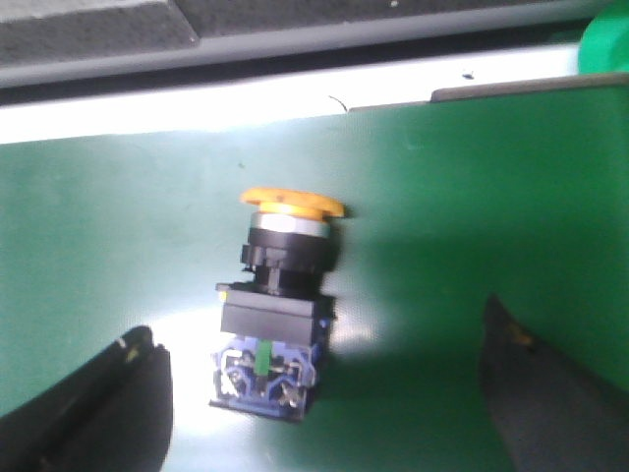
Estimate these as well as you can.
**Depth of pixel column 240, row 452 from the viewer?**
7.2 inches.

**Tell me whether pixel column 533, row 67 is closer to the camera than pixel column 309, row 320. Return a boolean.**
False

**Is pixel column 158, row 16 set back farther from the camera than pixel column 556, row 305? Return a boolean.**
True

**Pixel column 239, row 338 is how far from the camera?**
6.2 inches.

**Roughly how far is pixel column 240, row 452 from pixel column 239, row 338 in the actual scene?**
2.2 inches.

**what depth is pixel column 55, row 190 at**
8.3 inches.

